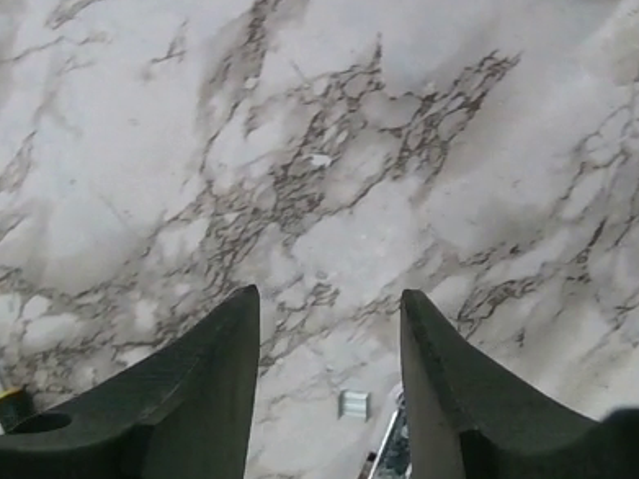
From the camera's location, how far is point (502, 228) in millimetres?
259

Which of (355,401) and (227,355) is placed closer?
(227,355)

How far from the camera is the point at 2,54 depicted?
1.060 feet

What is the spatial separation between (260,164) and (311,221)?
35 mm

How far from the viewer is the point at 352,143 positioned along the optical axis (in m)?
0.28

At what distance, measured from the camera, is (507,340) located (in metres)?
0.26

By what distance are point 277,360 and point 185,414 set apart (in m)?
0.21

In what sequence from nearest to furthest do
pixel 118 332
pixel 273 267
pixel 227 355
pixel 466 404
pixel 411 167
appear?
pixel 466 404
pixel 227 355
pixel 411 167
pixel 273 267
pixel 118 332

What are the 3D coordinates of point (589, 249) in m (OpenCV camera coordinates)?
(0.108, 0.004, 0.249)

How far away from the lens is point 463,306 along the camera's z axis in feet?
0.87

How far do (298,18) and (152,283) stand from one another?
0.14m

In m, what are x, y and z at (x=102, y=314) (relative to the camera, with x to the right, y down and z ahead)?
(-0.105, 0.036, 0.317)

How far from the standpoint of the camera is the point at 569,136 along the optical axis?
0.815ft

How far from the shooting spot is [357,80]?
10.70 inches

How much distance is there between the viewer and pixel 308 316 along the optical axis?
11.27 inches

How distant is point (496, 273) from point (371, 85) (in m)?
0.10

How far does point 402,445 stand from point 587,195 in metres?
0.13

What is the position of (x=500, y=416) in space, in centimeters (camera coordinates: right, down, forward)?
(2.2, 2.1, 7.6)

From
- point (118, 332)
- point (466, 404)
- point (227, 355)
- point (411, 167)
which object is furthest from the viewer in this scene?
point (118, 332)

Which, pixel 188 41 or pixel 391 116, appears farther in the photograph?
pixel 188 41

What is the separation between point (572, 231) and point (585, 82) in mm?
59

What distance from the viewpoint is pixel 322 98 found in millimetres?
277

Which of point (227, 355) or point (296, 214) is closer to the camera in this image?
point (227, 355)
